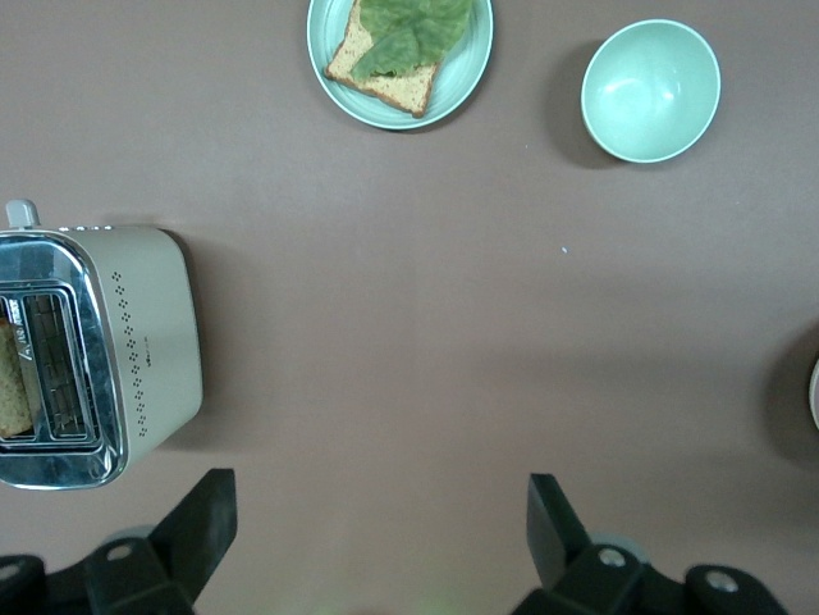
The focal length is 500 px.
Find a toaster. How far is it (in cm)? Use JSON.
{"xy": [100, 365], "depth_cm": 45.2}
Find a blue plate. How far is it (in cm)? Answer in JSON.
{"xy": [465, 63], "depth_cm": 53.6}
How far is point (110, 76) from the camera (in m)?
0.574
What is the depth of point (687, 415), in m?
0.600
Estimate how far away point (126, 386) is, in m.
0.472
